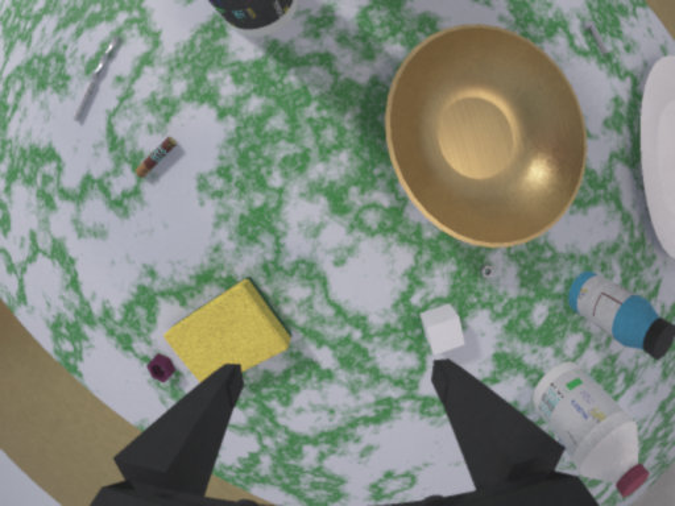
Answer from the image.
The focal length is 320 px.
Determine whether the bottle seen at <621, 314> is positioned at a distance of less than 8 centimeters from the camera.
=> No.
Determine whether the nut seen at <489, 273> is positioned at a distance of less than 40 centimeters from the camera.
=> Yes.
Determine whether pixel <292, 121> is positioned at a distance of less than 35 centimeters from the camera.
=> Yes.
Determine whether the sponge seen at <230, 331> is positioned at a distance of less than 30 centimeters from the camera.
=> Yes.
Determine whether the battery seen at <156, 157> is positioned at a distance of less than 34 centimeters from the camera.
=> Yes.
Determine whether the bowl seen at <485, 135> is positioned at a distance of less than 10 centimeters from the camera.
=> No.
Estimate the distance from the camera to the block seen at <442, 328>. (Unit: cm) Reply in plain English.
=> Estimated at 24.0 centimeters.
